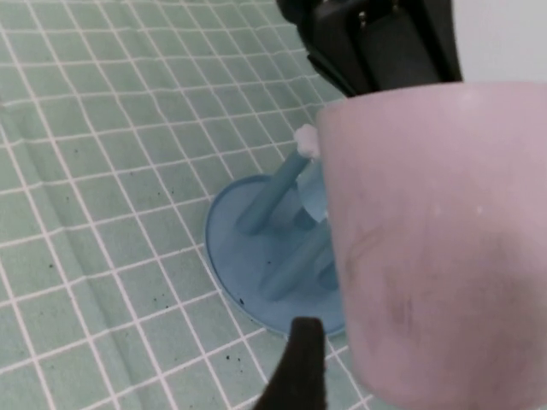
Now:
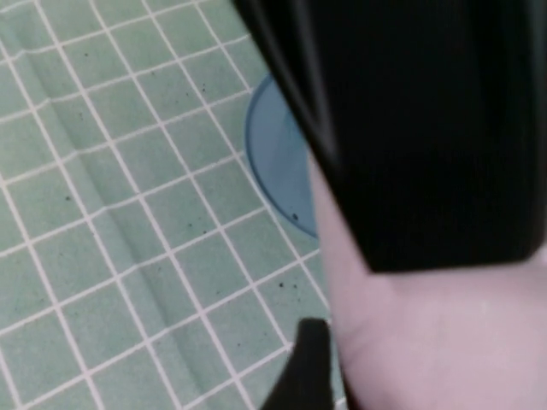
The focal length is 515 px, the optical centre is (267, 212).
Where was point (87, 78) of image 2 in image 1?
[75, 169]
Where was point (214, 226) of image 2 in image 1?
[175, 303]
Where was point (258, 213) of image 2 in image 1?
[211, 295]
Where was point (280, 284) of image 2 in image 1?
[227, 357]
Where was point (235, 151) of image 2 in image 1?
[195, 243]
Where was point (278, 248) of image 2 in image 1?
[227, 326]
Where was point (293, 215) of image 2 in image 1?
[240, 300]
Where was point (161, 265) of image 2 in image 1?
[128, 331]
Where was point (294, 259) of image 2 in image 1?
[239, 336]
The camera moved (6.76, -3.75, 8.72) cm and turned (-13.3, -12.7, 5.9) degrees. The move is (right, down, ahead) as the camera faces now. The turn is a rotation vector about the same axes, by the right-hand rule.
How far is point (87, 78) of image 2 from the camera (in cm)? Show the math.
Same point in image 1: (75, 169)
Lens distortion: small
Without the rotation = (75, 169) rotated by (13.3, 12.7, -5.9) degrees = (183, 64)
Disparity in x = 183 - 87 = 96 px
Pixels from centre = 183 - 267 = -84 px
Depth = (focal length * move right - pixels from centre * move ahead) / disparity = (515 * 6.76 - (-84) * 8.72) / 96 = (3481.4 - (-732.48)) / 96 = 4213.88 / 96 = 43.9 cm
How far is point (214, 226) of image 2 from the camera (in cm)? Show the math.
Same point in image 1: (175, 303)
Lens distortion: small
Without the rotation = (175, 303) rotated by (13.3, 12.7, -5.9) degrees = (294, 185)
Disparity in x = 294 - 214 = 80 px
Pixels from centre = 294 - 267 = 27 px
Depth = (focal length * move right - pixels from centre * move ahead) / disparity = (515 * 6.76 - 27 * 8.72) / 80 = (3481.4 - 235.44) / 80 = 3245.96 / 80 = 40.6 cm
